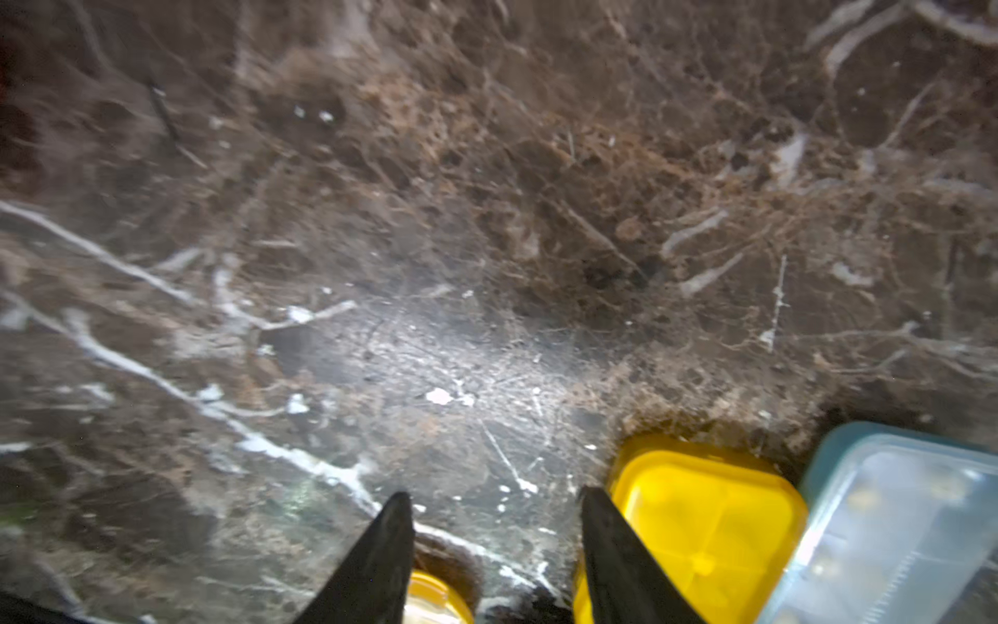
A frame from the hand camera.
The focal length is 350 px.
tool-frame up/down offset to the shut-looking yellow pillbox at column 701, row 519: 0.037 m down
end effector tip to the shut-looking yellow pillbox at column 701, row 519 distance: 0.088 m
